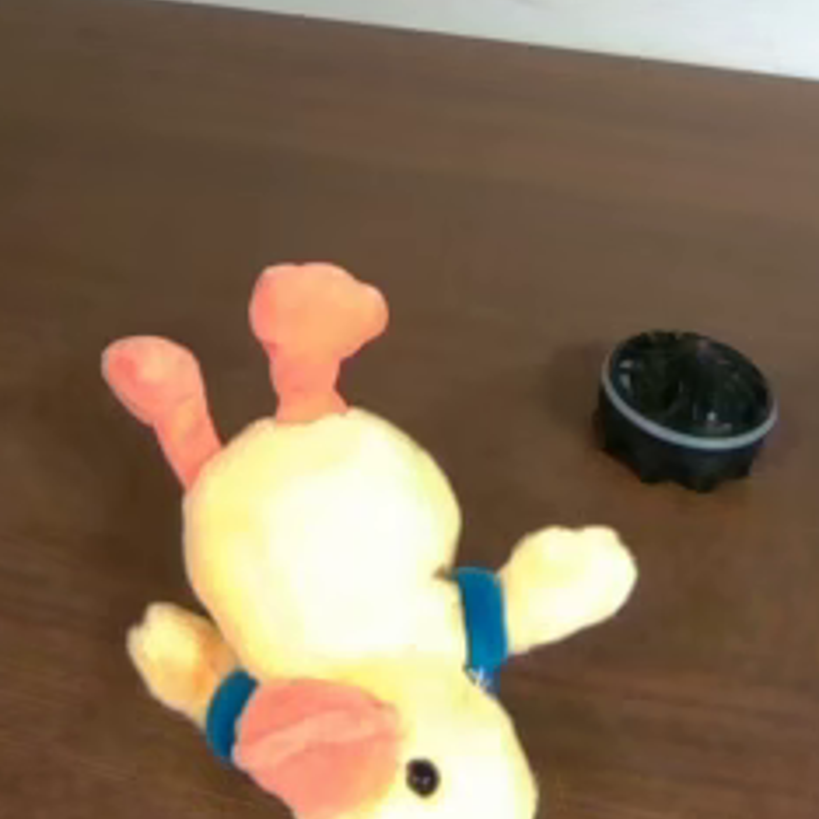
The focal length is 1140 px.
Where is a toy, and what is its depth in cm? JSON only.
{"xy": [330, 684], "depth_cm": 22.8}
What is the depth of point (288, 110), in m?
0.542
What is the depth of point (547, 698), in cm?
28.1
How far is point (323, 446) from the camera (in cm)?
25.8
